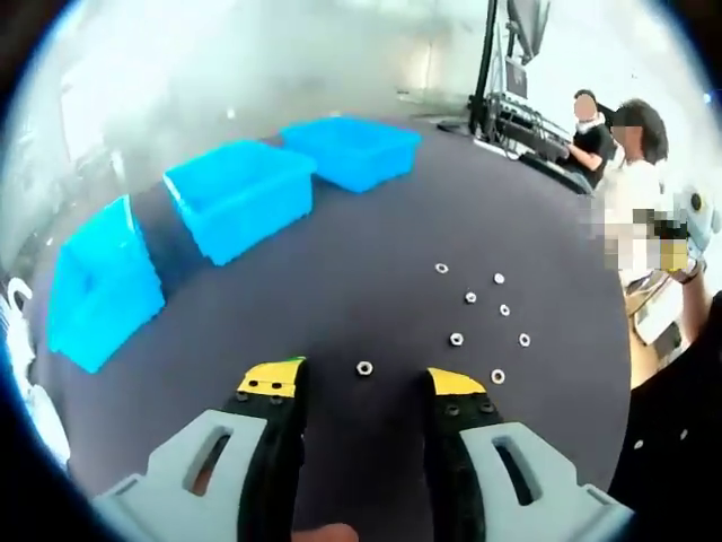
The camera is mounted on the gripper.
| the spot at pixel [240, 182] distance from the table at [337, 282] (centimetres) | 20.9 |
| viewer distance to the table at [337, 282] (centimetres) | 16.8 |
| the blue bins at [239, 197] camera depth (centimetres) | 15.1 |
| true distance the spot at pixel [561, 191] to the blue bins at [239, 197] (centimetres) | 57.8 |
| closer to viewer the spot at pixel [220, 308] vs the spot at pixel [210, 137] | spot at pixel [220, 308] |
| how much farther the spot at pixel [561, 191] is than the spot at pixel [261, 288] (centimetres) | 22.6 |
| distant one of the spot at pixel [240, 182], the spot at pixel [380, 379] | spot at pixel [240, 182] |
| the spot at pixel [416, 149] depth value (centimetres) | 39.9 |
